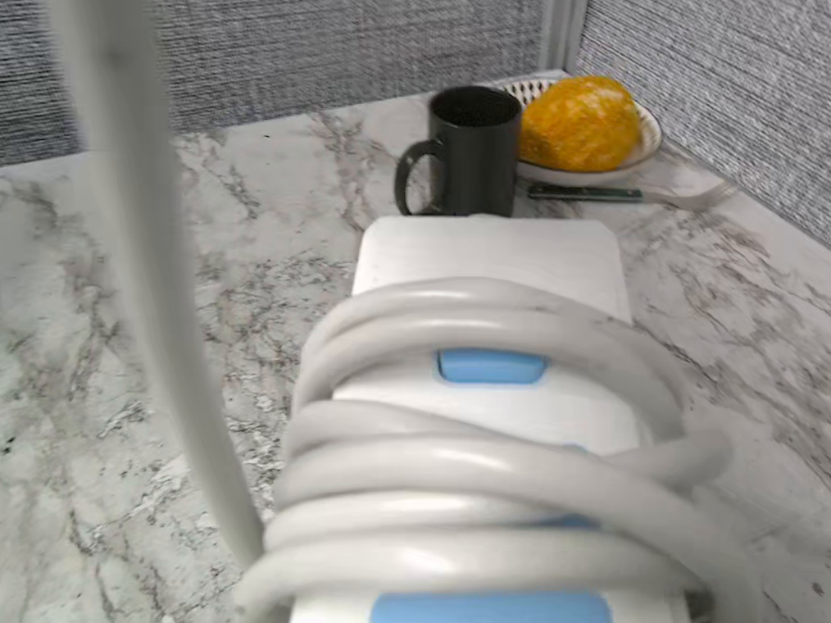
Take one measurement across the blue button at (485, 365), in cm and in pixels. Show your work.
True size ≈ 1.7 cm
Endpoints: (435, 365), (546, 367)
Apparent size = √((546 − 435)² + (367 − 365)²) = 111 px
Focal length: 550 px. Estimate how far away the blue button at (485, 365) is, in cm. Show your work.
Distance = focal length × true size / apparent size = 550 × 1.7 / 111 = 8.4 cm
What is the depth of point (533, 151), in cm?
55.8
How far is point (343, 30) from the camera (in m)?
0.684
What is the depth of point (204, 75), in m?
0.642
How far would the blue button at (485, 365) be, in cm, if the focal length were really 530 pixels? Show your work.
Distance = focal length × true size / apparent size = 530 × 1.7 / 111 = 8.1 cm
